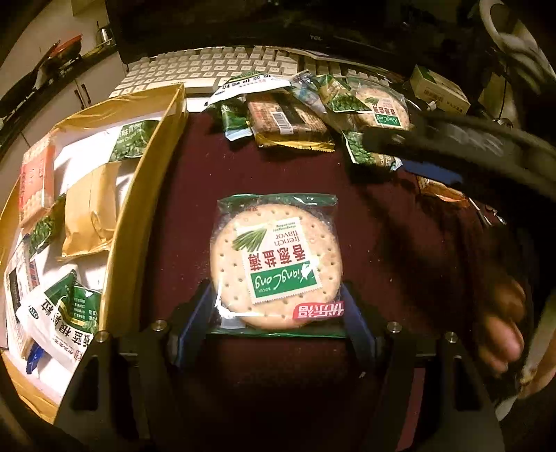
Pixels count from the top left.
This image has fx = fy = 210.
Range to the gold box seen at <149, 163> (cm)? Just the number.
12
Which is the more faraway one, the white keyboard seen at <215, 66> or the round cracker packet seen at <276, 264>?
white keyboard
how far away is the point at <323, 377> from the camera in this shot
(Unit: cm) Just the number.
10
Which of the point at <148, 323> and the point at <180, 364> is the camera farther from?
point at <148, 323>
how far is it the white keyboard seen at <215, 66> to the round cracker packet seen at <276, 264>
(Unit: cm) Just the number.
27
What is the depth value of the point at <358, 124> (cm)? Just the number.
18
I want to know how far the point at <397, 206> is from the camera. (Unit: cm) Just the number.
16
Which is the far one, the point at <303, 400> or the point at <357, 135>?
point at <357, 135>
